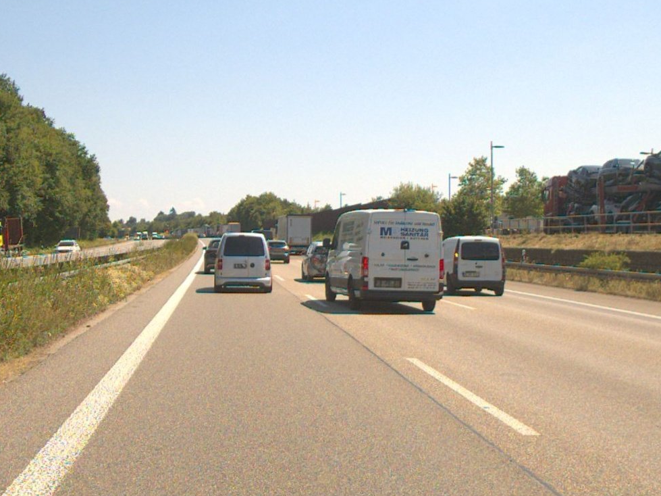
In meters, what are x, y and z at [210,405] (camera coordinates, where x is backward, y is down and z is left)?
(-10.39, 1.44, 1.15)

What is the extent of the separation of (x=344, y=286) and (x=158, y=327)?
8359 millimetres

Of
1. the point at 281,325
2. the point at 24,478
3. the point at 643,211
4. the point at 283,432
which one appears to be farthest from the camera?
the point at 643,211

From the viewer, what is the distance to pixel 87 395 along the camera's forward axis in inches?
428

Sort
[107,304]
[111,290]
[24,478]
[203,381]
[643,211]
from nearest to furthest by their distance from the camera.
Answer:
[24,478] → [203,381] → [107,304] → [111,290] → [643,211]

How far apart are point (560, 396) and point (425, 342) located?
20.1ft

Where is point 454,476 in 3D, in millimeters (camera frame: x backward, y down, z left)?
(-7500, 1477, -835)

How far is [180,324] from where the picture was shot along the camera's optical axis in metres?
20.5

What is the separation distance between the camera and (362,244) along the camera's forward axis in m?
25.3

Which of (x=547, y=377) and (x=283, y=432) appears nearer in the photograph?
(x=283, y=432)

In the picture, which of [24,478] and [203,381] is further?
[203,381]

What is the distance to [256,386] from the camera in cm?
1192

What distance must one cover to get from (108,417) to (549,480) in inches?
159

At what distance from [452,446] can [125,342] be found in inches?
350

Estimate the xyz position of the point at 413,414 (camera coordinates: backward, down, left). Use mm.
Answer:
(-10160, 1463, -758)

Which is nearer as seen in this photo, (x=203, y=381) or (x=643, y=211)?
(x=203, y=381)

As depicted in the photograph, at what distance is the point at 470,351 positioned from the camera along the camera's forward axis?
16595 mm

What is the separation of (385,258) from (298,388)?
12.5 meters

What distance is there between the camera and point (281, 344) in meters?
16.7

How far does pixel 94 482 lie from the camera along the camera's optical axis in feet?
23.2

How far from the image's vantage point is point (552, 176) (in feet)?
227

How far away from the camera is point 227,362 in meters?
14.3

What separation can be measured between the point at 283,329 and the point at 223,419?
9.79m
